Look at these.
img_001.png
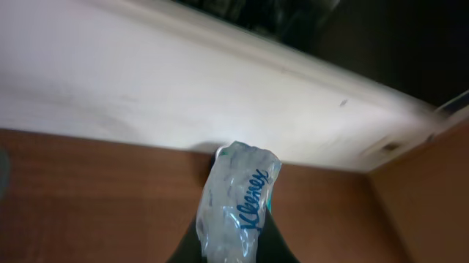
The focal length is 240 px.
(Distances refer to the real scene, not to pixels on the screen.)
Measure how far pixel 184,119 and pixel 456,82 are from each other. It's about 949 mm.
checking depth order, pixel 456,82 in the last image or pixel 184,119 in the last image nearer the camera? Pixel 184,119 in the last image is nearer the lens.
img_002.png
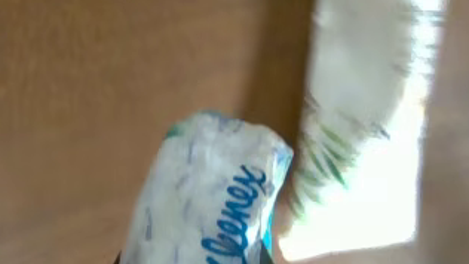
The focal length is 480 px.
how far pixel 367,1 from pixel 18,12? The distance is about 150 mm.
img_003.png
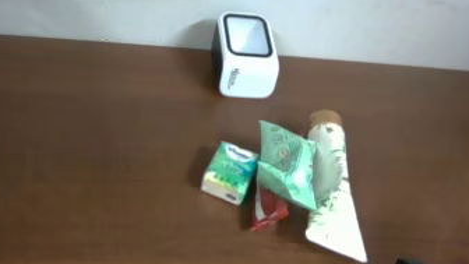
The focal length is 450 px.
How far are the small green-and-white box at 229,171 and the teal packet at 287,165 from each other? Around 69 mm, point to point.
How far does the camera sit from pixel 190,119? That's 656 mm.
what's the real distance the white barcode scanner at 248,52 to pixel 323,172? 233 mm or so.
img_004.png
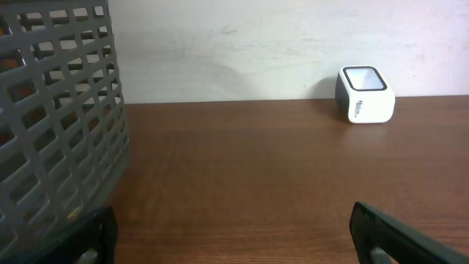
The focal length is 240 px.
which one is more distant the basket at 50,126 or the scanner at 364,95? The scanner, by depth.
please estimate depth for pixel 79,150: It's roughly 252 mm from the lens.
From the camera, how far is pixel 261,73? 591 mm.
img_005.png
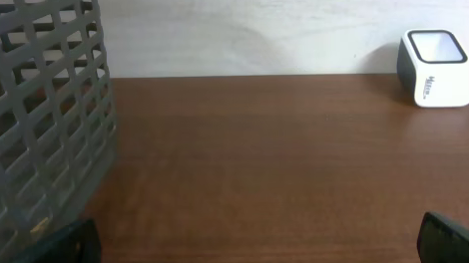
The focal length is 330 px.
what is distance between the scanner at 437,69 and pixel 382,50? My estimate is 140 mm.
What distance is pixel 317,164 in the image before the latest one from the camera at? It's 388 mm away.
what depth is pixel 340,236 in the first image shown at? It's 828 mm away.
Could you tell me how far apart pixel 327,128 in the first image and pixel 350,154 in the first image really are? Approximately 260 mm.
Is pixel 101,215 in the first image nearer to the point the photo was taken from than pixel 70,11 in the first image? No.
